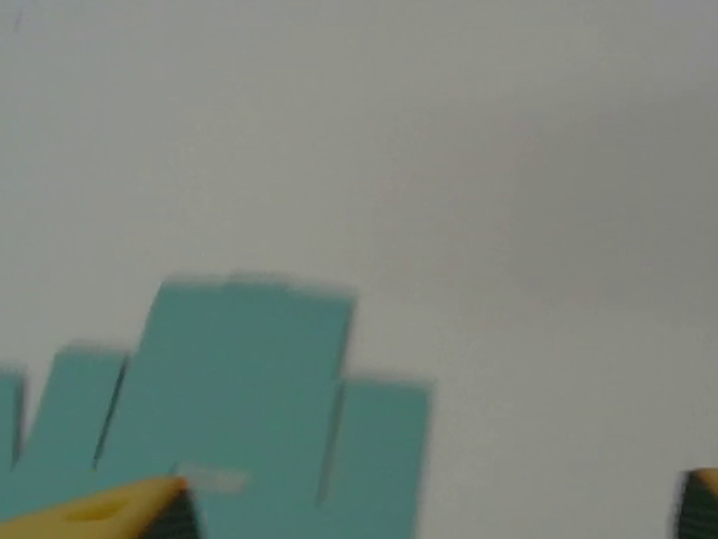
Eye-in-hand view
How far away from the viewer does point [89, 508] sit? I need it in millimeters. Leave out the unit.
86
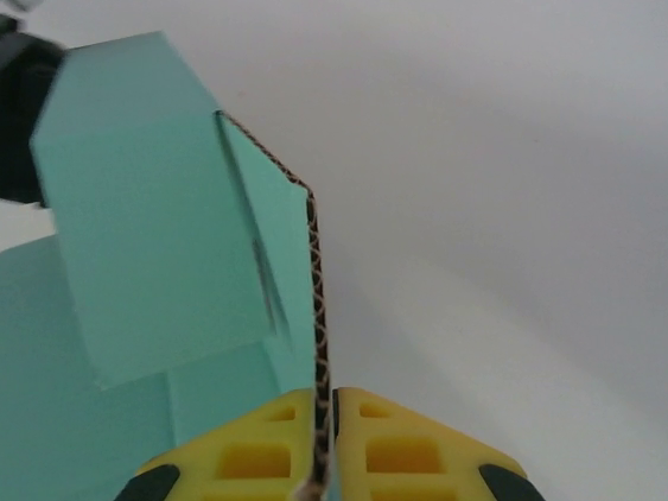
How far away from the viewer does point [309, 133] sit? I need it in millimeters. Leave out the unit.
318
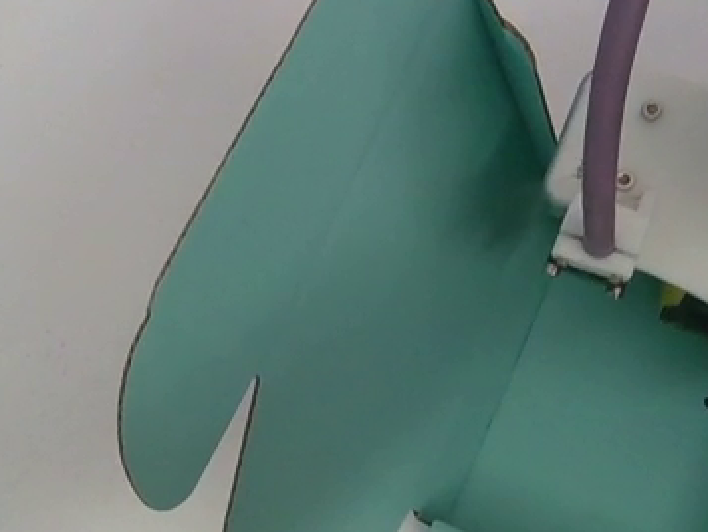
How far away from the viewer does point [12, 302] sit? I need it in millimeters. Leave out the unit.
326
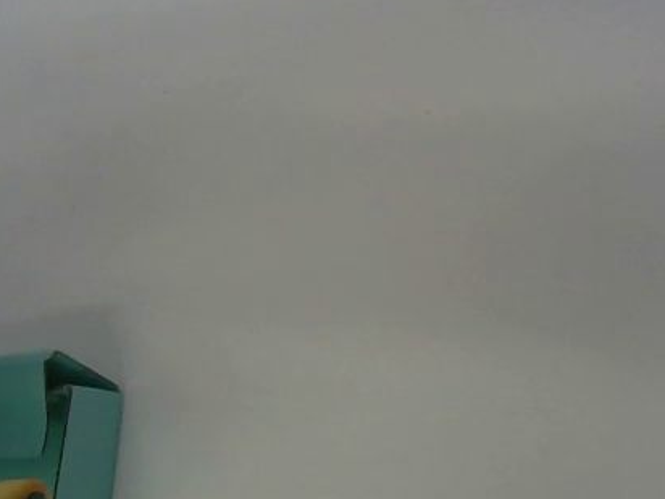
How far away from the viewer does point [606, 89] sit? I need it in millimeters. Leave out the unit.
263
